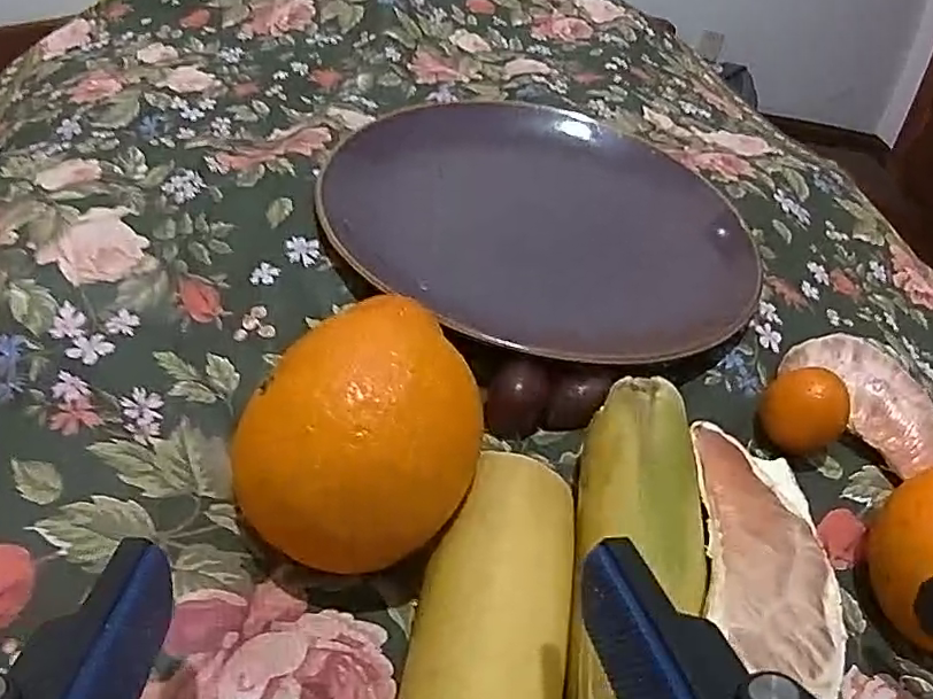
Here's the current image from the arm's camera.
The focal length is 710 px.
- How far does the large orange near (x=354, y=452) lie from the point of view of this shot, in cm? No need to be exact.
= 15
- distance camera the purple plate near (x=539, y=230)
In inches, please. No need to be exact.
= 12
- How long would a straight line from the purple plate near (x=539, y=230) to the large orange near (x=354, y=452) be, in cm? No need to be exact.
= 19
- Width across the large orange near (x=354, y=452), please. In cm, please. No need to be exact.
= 6
